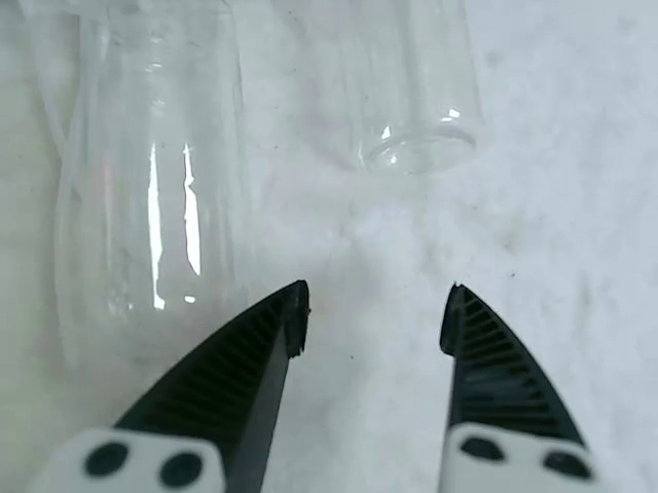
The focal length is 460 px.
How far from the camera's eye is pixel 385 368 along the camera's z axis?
0.16m

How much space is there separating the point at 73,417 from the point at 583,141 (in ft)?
0.69

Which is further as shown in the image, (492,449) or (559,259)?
(559,259)

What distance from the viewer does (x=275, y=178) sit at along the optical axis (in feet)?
0.54

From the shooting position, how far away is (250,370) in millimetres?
98

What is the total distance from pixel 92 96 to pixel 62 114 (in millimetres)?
11

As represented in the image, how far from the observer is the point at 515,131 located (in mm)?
189

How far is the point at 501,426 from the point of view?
85mm

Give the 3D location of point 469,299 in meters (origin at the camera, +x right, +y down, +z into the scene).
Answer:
(0.037, 0.015, 0.130)

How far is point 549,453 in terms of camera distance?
3.00 inches

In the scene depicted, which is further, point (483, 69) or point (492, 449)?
point (483, 69)

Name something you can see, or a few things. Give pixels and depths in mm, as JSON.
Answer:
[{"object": "tabletop", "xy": [577, 206], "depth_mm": 185}]

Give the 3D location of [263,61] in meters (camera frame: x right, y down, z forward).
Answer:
(-0.028, -0.070, 0.175)

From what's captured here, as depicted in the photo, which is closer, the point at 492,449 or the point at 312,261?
the point at 492,449

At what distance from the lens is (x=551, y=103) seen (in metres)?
0.20

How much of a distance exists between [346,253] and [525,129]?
0.304 feet

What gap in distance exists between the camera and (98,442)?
2.91 inches

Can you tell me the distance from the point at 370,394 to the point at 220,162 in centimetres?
9.4
